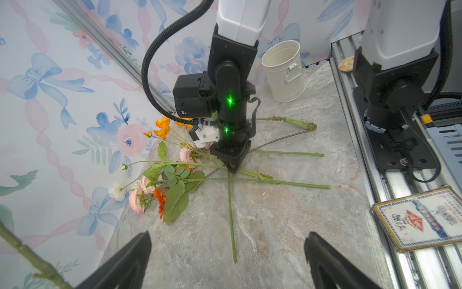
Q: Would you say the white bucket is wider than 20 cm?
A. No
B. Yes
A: A.
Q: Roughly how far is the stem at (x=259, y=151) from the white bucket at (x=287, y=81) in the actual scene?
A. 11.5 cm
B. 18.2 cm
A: B.
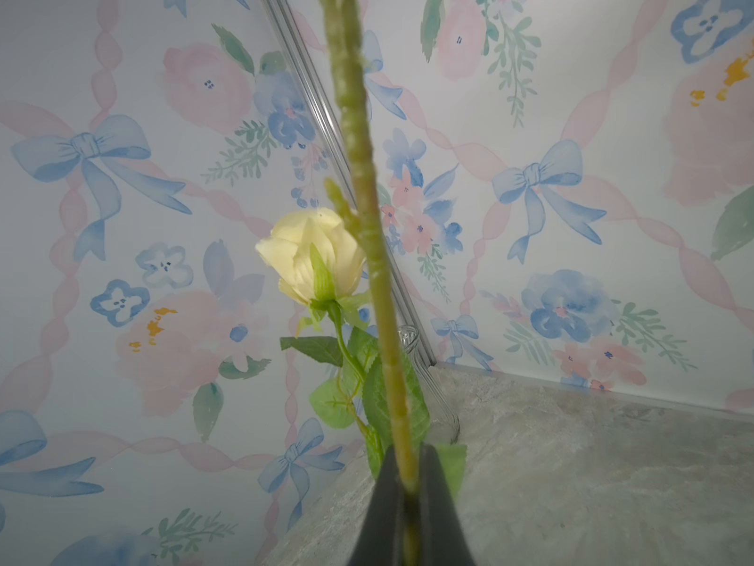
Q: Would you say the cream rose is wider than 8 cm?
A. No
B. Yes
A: A.
